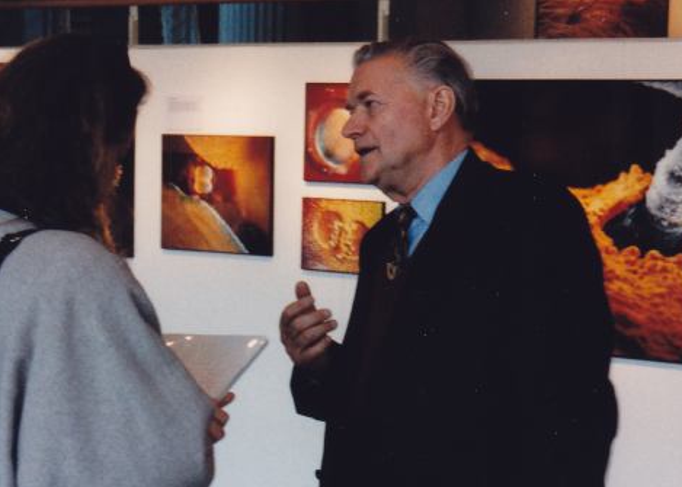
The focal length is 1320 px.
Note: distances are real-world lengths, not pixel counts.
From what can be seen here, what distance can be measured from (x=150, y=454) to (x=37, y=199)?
478mm

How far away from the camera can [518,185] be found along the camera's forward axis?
2.52m

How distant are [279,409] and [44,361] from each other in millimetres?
5095

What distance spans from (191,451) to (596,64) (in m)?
4.35

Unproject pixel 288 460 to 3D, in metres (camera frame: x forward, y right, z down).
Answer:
(7.14, -0.28, 1.17)

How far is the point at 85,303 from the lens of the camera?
2.11 metres

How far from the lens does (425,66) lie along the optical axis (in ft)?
9.04

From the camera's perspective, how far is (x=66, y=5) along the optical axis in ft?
25.3

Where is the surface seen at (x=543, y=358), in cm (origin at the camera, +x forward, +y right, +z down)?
(233, 36, 20)

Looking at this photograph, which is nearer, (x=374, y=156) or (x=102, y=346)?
(x=102, y=346)

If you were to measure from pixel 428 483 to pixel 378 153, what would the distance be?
2.30 ft

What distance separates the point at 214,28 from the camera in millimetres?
10529

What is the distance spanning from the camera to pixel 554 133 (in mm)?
6147

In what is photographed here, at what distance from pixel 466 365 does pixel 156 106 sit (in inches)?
208

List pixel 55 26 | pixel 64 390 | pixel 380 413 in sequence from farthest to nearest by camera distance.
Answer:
pixel 55 26
pixel 380 413
pixel 64 390

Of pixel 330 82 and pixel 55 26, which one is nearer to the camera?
pixel 330 82

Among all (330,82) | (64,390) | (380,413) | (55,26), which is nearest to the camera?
(64,390)

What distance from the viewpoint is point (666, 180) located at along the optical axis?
231 inches

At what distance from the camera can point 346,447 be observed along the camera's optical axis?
8.74 ft

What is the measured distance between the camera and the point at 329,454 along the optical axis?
2.75m

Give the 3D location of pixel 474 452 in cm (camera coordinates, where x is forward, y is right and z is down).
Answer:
(241, 24, 38)

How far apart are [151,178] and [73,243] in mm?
5433

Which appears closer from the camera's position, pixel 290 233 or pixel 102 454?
pixel 102 454
